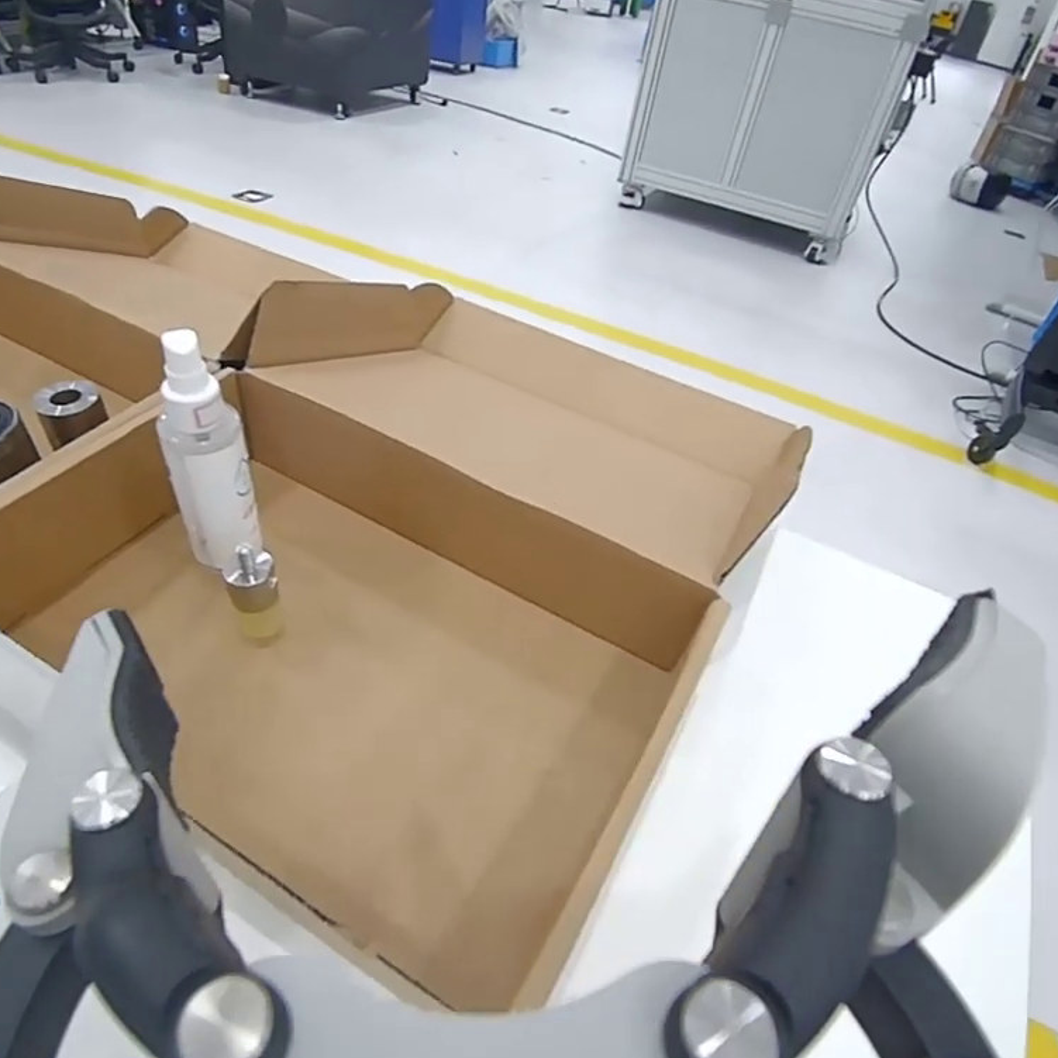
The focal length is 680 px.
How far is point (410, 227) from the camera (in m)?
2.38
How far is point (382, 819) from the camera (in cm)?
31.0
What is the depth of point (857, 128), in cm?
236.7
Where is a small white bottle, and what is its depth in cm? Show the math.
Location: (202, 431)
Opposite edges: (164, 459), (244, 438)
Size in pixels = √((244 - 164)² + (459 - 438)²) = 83 px
Physical size ≈ 3.9 cm
Depth = focal length × physical size / size in pixels = 680 × 3.9 / 83 = 32.0 cm
